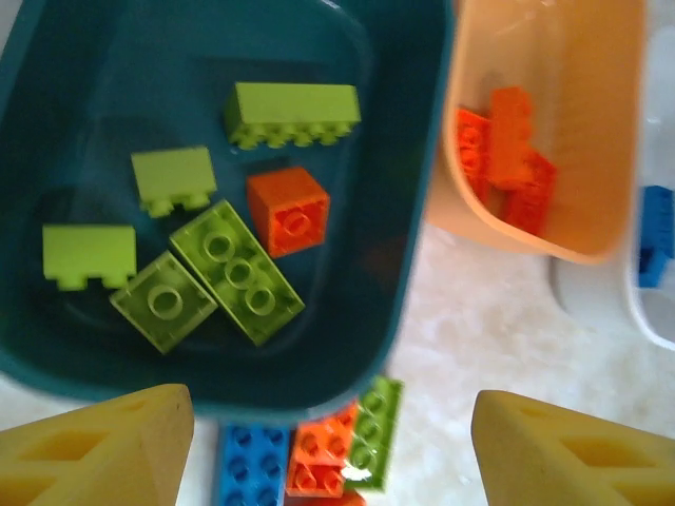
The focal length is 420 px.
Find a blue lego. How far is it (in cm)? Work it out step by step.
Pixel: (251, 461)
Opposite edges: (216, 464), (286, 470)
Apparent span = √((286 − 216)² + (470 − 464)²) = 70 px
True span ≈ 3.4 cm
Depth = focal length × true span / apparent span = 420 × 3.4 / 70 = 20.4 cm
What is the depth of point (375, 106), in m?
0.250
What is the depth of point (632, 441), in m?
0.068
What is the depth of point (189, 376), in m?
0.169
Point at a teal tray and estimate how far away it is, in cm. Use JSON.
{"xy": [109, 79], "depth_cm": 19.6}
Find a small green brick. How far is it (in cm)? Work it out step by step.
Pixel: (216, 245)
Opposite edges: (196, 218), (279, 328)
Apparent span = √((279 − 196)² + (328 − 218)²) = 138 px
True span ≈ 6.5 cm
Depth = focal length × true span / apparent span = 420 × 6.5 / 138 = 19.8 cm
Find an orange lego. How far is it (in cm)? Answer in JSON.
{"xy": [289, 205], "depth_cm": 20.0}
